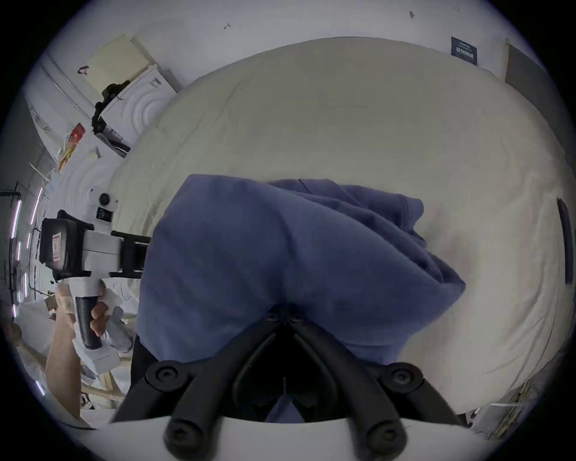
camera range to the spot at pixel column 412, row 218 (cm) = 10.7
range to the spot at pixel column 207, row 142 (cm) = 23.0
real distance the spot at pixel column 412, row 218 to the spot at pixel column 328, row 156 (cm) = 9.3
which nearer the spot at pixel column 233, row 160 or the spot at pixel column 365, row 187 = spot at pixel column 365, row 187
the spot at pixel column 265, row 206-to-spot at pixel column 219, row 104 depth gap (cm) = 16.3
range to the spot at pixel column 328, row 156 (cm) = 14.9
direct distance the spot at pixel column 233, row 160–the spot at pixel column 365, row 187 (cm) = 15.1
